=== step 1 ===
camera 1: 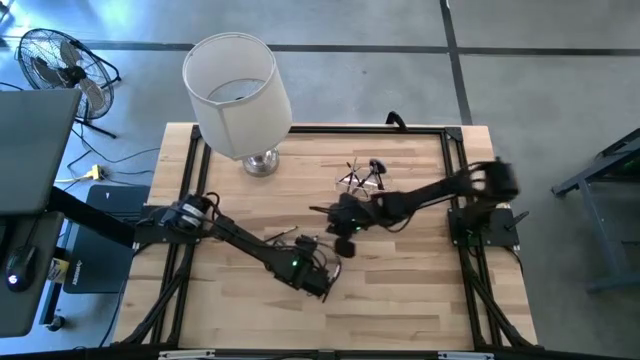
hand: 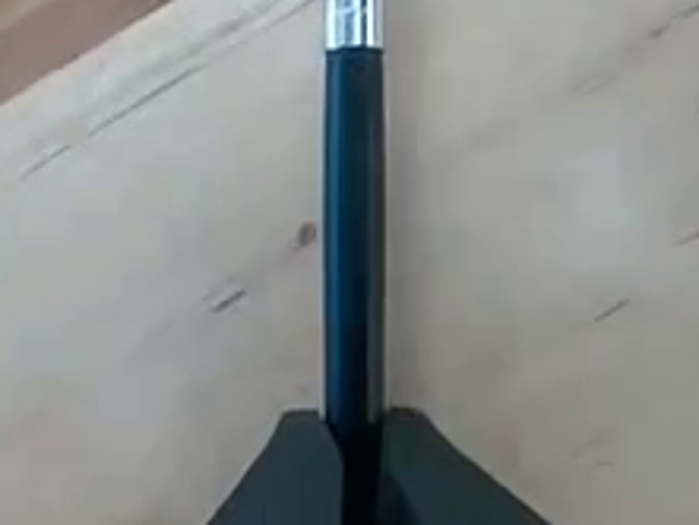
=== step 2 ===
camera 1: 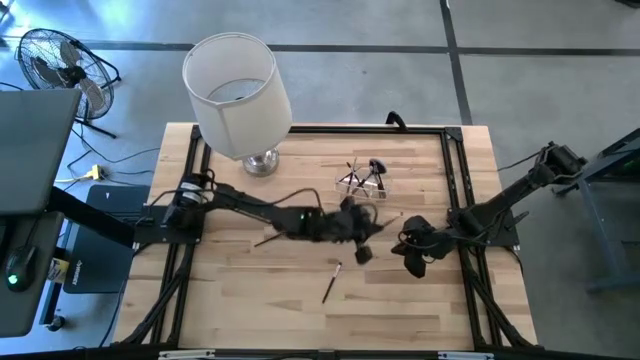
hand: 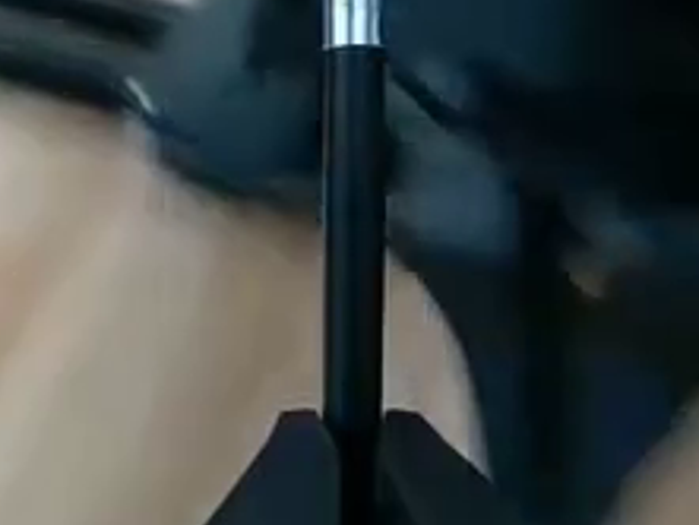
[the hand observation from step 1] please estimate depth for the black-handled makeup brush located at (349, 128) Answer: 101 mm.
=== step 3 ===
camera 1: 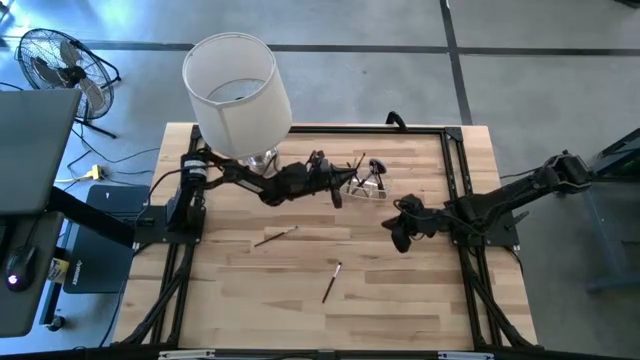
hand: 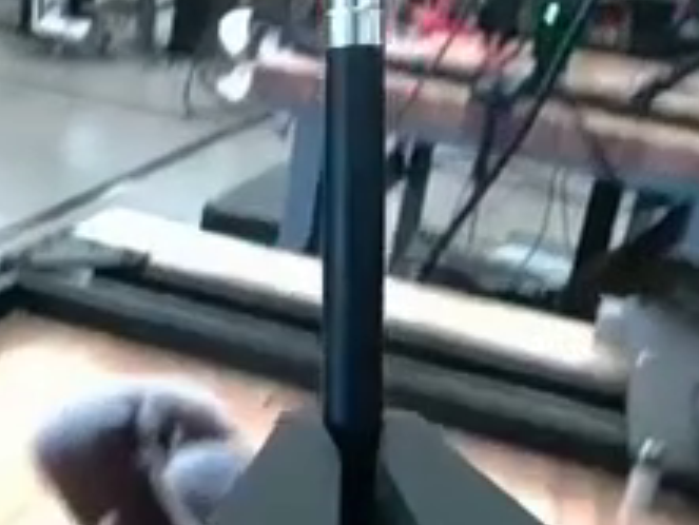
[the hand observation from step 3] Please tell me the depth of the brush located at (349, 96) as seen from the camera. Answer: 101 mm.
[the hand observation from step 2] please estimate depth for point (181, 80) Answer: 407 mm.
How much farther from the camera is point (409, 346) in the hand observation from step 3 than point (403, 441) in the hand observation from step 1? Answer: 419 mm.
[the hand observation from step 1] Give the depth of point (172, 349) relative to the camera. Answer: 103 mm.
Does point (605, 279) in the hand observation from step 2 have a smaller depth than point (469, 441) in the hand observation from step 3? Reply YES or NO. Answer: YES.
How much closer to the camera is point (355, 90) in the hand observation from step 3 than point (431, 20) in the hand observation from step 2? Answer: 58 mm.
